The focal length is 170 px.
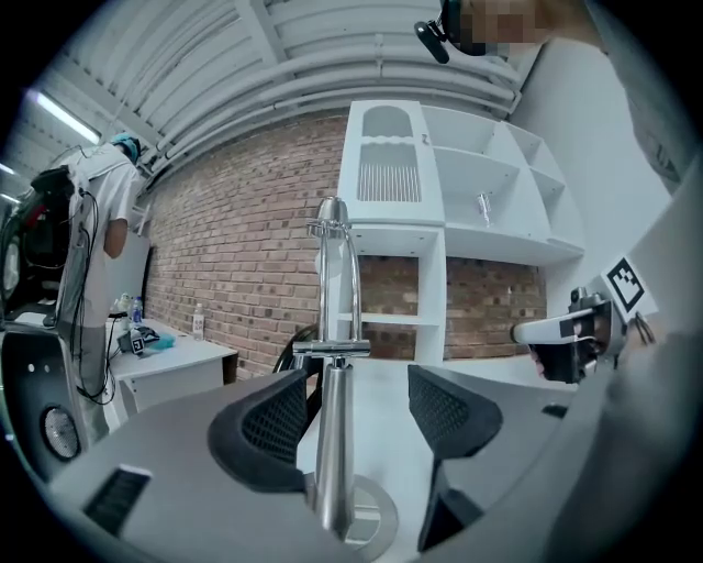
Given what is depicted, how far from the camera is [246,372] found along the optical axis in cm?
71.8

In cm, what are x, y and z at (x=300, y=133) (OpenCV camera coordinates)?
(-36.8, -106.1, 91.1)

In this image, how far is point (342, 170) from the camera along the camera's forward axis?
443mm

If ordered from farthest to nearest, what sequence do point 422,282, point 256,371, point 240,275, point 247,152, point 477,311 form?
1. point 247,152
2. point 240,275
3. point 256,371
4. point 477,311
5. point 422,282

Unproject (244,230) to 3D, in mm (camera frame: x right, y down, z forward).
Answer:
(-626, -306, 839)

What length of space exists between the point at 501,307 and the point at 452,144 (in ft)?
2.742

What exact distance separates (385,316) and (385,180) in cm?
39.4

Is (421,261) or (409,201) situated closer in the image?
(409,201)

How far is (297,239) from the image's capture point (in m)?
0.778

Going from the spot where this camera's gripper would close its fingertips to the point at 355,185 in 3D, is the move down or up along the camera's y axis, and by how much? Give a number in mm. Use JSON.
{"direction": "up", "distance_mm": 331}

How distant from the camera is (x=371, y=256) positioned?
2.353ft

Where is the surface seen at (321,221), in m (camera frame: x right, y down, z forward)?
(-0.038, -0.076, 0.195)

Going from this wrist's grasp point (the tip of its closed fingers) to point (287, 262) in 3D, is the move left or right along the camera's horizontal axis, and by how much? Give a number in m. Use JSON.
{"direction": "left", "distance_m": 0.323}

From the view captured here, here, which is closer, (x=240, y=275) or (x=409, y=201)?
(x=409, y=201)

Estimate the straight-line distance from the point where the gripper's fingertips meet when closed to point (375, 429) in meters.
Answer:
0.354

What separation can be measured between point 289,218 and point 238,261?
373mm

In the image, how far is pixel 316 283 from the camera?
0.732m

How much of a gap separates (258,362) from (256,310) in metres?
0.261

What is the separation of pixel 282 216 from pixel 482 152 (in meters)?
1.123

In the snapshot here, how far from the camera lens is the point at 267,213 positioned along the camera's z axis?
83.0 centimetres

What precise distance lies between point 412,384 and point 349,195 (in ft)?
1.507

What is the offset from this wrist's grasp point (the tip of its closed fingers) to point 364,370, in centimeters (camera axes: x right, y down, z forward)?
(3.7, 27.7, 47.5)

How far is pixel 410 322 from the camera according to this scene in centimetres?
37.9

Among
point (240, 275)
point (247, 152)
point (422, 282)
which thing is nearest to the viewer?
point (422, 282)

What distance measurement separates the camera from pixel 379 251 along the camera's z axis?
58.6cm

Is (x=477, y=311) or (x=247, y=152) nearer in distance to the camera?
(x=477, y=311)

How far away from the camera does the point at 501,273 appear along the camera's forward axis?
62.8 centimetres
